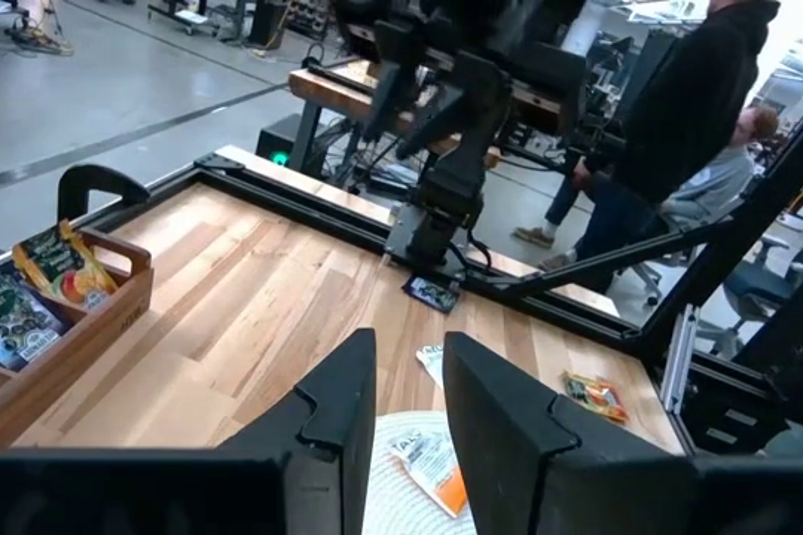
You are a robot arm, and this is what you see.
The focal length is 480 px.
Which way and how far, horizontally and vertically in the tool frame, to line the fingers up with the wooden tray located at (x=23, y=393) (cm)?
left 24 cm, down 13 cm
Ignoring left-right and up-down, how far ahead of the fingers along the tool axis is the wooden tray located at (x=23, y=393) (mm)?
approximately 171 mm
